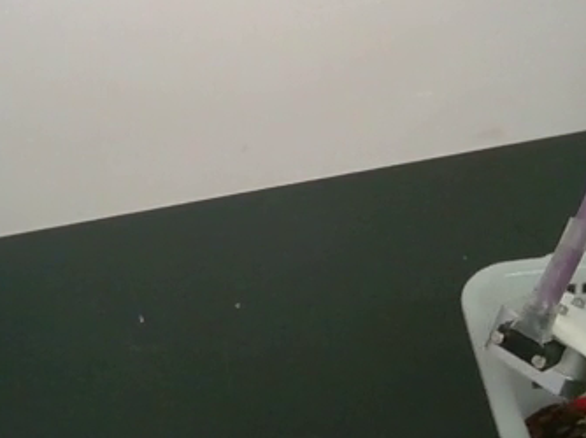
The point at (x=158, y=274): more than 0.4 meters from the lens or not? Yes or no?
Yes.
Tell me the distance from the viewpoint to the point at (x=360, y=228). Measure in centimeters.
About 68.7 centimeters.
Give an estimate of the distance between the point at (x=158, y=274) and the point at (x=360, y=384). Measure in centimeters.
About 23.5 centimeters.
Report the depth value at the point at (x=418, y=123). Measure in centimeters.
About 76.2 centimeters.
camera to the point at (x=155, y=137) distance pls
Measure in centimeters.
About 71.0 centimeters.
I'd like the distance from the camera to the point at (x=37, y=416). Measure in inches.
About 20.6 inches.
